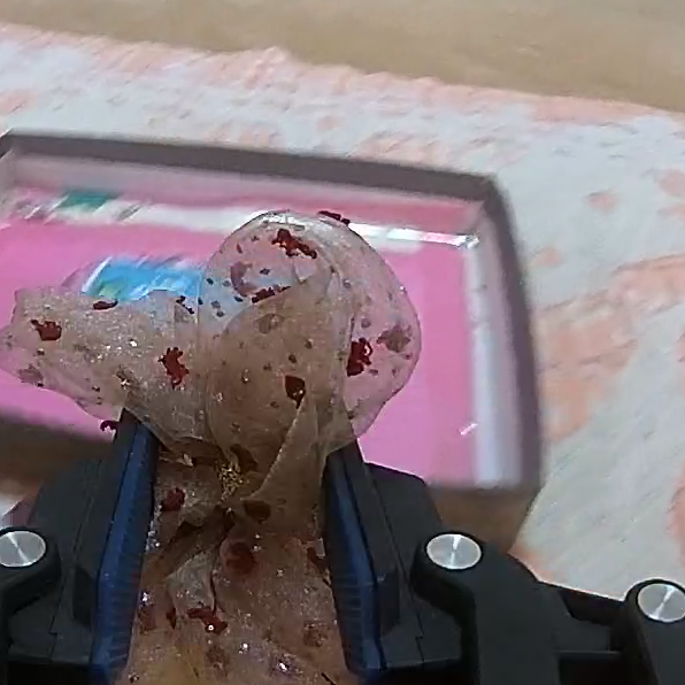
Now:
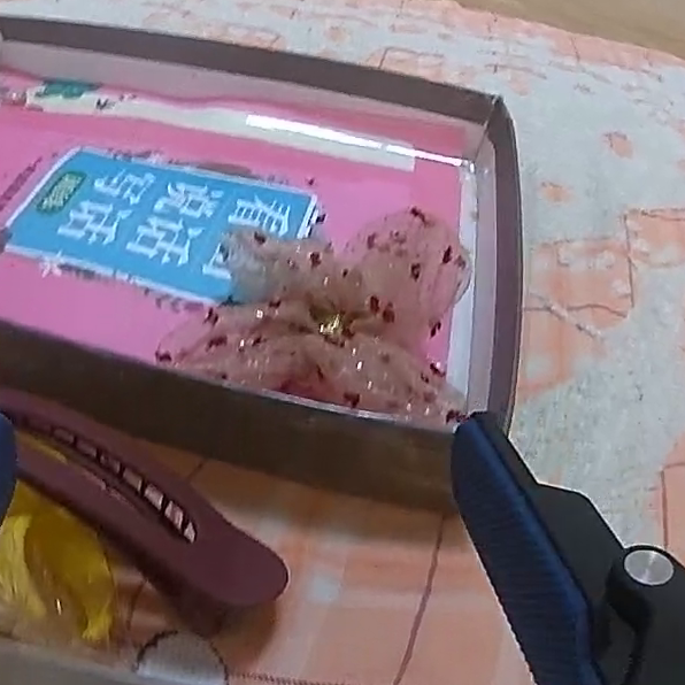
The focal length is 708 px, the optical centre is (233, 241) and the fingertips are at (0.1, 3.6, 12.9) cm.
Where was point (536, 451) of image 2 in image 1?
[563, 492]
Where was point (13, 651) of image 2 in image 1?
out of view
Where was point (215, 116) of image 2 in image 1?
[230, 217]
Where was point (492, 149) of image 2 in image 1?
[490, 225]
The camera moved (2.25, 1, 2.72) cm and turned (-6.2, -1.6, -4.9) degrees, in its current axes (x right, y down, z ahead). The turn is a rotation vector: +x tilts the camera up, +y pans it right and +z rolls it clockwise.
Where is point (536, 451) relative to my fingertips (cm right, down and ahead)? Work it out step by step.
Same point in image 1: (563, 492)
Lens distortion: too large to triangulate
Depth by eye ≈ 21.0 cm
Right of the camera ≈ 9.9 cm
Down from the camera ≈ 6.9 cm
From the fingertips = (right, down, depth) - fingertips = (9.9, 6.9, 21.0) - (0.1, 3.6, 12.9) = (9.8, 3.3, 8.1) cm
Is that point where the fingertips would close? no
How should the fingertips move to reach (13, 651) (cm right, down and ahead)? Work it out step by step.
Same point in image 1: out of view, so can't triangulate
Depth by eye ≈ 12.2 cm
Right of the camera ≈ -4.5 cm
Down from the camera ≈ 8.4 cm
From the fingertips = (right, down, depth) - fingertips = (-4.5, 8.4, 12.2) - (0.1, 3.6, 12.9) = (-4.6, 4.8, -0.7) cm
Is that point where the fingertips would close? no
